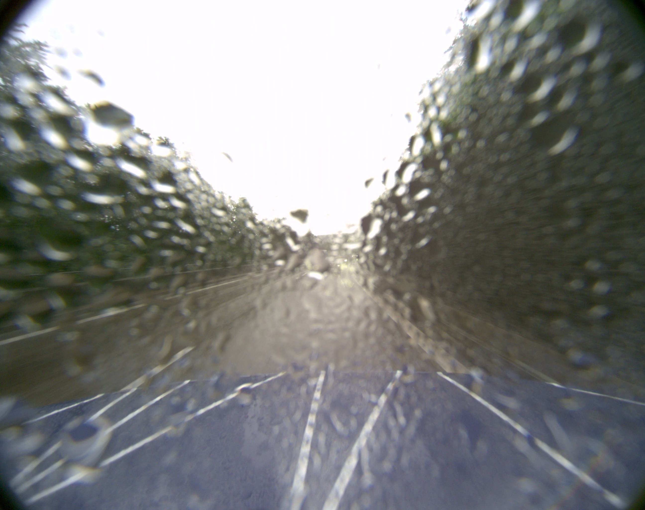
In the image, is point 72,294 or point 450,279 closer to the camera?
point 450,279

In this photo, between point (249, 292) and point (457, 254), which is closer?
point (457, 254)

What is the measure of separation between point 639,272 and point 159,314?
9.86 metres

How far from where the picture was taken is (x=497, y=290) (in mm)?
4196

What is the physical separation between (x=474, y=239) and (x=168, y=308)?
31.4 feet

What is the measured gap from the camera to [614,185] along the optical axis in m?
2.80

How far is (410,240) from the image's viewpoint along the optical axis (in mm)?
9916

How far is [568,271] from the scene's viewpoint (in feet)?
10.2

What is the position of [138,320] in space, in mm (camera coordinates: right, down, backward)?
(-5325, 1791, -6503)

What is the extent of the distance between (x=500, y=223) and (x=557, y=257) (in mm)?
1455

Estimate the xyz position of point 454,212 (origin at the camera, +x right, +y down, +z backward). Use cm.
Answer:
(381, -132, -659)

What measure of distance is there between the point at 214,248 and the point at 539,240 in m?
27.8

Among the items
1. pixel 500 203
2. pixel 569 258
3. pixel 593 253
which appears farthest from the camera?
pixel 500 203

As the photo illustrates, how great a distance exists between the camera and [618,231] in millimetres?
2650

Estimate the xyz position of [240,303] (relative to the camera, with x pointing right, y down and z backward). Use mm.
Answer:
(-3042, 1696, -8308)

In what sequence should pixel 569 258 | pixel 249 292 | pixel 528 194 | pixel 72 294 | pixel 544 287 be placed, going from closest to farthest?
pixel 569 258 → pixel 544 287 → pixel 528 194 → pixel 72 294 → pixel 249 292

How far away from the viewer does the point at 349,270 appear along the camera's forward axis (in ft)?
79.1

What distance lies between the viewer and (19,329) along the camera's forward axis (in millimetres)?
5493

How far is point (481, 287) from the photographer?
15.2 feet

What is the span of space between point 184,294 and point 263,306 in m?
5.50

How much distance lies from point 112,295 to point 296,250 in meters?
57.5

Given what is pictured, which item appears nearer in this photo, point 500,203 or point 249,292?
point 500,203

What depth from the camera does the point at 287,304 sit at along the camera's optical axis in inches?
310
